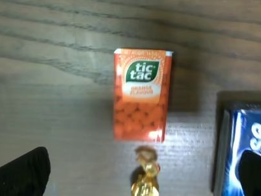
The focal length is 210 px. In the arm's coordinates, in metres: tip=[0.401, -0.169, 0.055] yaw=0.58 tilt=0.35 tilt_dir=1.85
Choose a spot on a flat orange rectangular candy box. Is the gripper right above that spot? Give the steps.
Flat orange rectangular candy box: pixel (140, 94)
Going straight down, the gripper lands at: (136, 127)
Offset right in the image ~ 0.002 m
Offset up in the image ~ 0.024 m
Image right, in the arm's axes = (cos(yaw), sin(yaw)) = (cos(0.58), sin(0.58)) = (0.836, 0.548)
Image up, in the arm's axes = (-sin(yaw), cos(yaw)) = (-0.548, 0.836)
Move = offset right * image right + offset up * image up = 0.002 * (0.836, 0.548) + 0.024 * (-0.548, 0.836) = (-0.011, 0.021) m
Goal = tip + move = (0.401, -0.169) + (-0.011, 0.021) = (0.390, -0.148) m
Distance to move = sqrt((-0.011)**2 + 0.021**2) = 0.024 m
Lined up (within 0.02 m)? 0.024 >= 0.02, so no
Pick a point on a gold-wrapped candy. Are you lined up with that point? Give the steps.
Gold-wrapped candy: pixel (145, 178)
Going straight down, the gripper lands at: (136, 127)
Offset right in the image ~ 0.008 m
Offset up in the image ~ -0.043 m
Image right, in the arm's axes = (cos(yaw), sin(yaw)) = (cos(0.58), sin(0.58)) = (0.836, 0.548)
Image up, in the arm's axes = (-sin(yaw), cos(yaw)) = (-0.548, 0.836)
Move = offset right * image right + offset up * image up = 0.008 * (0.836, 0.548) + (-0.043) * (-0.548, 0.836) = (0.030, -0.032) m
Goal = tip + move = (0.401, -0.169) + (0.030, -0.032) = (0.431, -0.201) m
Distance to move = sqrt(0.030**2 + (-0.032)**2) = 0.044 m
Lined up (within 0.02 m)? 0.044 >= 0.02, so no
